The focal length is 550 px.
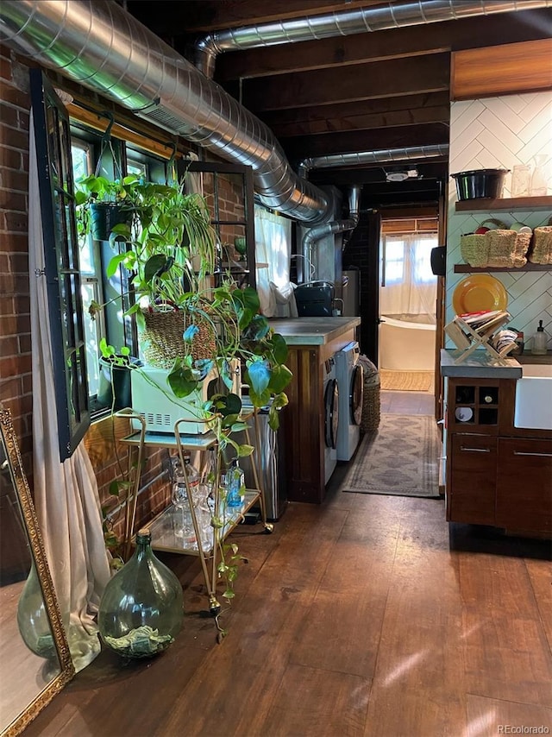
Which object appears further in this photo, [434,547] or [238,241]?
[238,241]

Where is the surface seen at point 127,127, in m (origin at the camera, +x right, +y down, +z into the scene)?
(-0.69, -1.11, 2.54)

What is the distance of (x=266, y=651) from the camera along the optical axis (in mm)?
1966

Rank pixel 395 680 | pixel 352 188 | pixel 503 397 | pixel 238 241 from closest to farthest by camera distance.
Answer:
pixel 395 680, pixel 503 397, pixel 238 241, pixel 352 188

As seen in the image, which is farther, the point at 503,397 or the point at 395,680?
the point at 503,397

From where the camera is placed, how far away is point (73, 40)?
5.51 ft

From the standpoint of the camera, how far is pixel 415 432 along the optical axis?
15.7 feet

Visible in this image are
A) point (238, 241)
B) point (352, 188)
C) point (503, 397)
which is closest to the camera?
point (503, 397)

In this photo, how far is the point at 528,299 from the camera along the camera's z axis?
3074 mm

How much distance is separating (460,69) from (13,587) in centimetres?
314

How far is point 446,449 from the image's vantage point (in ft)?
9.11

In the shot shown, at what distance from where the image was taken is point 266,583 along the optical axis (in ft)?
7.89

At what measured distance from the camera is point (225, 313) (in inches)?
89.5

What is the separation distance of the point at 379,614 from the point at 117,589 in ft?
3.33

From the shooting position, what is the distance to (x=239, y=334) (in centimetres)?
229

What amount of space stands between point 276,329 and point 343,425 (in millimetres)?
846

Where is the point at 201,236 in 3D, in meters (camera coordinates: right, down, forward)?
(-0.31, -0.56, 2.31)

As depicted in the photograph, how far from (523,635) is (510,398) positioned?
3.30 ft

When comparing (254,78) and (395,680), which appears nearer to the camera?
(395,680)

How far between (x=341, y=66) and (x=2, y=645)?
3.49 m

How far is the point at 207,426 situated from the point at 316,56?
84.4 inches

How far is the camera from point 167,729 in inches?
64.1

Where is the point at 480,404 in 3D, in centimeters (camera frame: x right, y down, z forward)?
(97, 17, 259)
